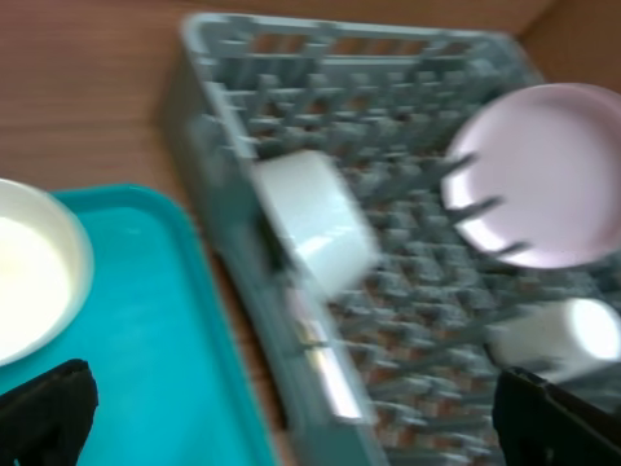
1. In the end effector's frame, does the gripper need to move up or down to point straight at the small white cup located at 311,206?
down
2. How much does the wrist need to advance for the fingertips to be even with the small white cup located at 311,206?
around 7.0 in
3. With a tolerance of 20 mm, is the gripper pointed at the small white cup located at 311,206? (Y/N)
N
